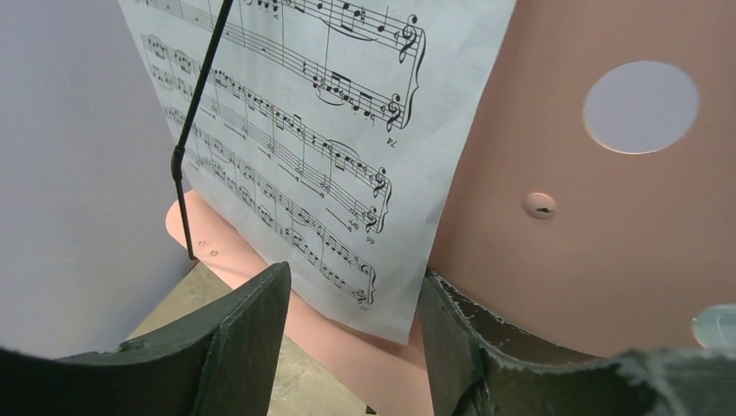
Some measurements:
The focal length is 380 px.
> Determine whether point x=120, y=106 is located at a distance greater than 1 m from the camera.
no
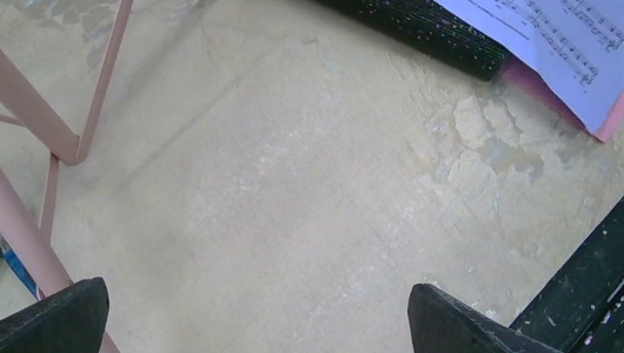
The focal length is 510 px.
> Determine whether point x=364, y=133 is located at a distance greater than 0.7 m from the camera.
no
